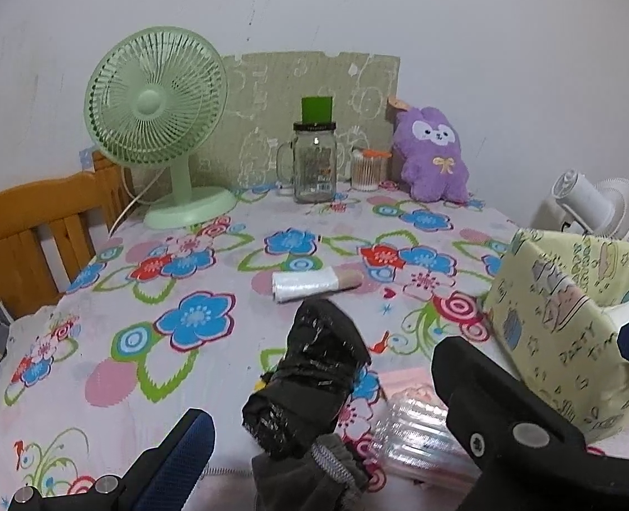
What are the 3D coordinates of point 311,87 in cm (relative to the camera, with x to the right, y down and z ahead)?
(-1.4, -34.6, 64.1)

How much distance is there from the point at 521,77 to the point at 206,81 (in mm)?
702

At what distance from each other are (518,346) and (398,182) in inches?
21.32

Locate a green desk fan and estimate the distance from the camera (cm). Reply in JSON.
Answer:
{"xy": [156, 109], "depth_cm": 41.1}

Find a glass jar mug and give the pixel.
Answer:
(313, 162)

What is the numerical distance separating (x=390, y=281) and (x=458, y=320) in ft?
0.301

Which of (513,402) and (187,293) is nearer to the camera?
(513,402)

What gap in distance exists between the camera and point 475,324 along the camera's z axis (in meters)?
0.297

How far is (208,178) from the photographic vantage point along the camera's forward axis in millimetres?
698

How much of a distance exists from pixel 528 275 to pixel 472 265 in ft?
0.586

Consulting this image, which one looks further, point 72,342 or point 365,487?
point 72,342

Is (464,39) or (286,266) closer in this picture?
(286,266)

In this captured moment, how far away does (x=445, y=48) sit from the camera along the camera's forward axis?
61.7 centimetres

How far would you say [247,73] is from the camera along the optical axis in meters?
0.611

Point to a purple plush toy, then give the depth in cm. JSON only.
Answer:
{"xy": [432, 154], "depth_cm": 60.1}

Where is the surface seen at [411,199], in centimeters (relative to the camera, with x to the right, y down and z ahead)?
(17.8, -10.9, 62.1)

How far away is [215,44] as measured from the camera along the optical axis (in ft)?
1.870

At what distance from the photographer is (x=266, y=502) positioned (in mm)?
139

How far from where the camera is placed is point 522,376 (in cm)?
22.4

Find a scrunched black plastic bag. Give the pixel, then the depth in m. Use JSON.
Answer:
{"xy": [310, 379], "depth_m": 0.183}

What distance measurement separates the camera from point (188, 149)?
48.1cm

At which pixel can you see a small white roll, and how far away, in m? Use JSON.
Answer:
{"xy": [315, 282], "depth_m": 0.336}

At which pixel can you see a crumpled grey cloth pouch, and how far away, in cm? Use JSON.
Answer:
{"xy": [310, 494], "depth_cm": 13.8}
